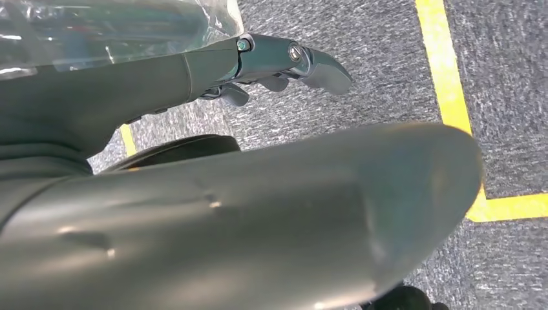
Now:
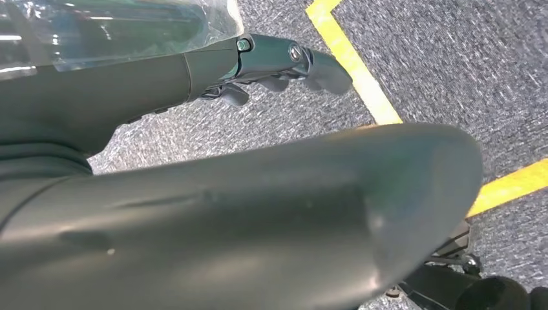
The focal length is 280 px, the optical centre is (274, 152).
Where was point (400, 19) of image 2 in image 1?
out of view
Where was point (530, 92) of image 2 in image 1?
out of view
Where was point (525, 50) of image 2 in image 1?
out of view
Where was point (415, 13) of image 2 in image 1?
out of view
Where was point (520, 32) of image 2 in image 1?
out of view
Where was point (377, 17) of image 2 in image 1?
out of view
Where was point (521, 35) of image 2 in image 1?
out of view
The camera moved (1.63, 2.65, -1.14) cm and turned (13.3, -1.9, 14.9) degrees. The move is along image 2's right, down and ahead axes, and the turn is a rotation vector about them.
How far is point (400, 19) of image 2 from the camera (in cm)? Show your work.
Match in image 1: out of view, so can't triangulate
Estimated depth ≈ 47.2 cm
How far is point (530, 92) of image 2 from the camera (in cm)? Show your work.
Match in image 1: out of view, so can't triangulate
Estimated depth ≈ 40.1 cm
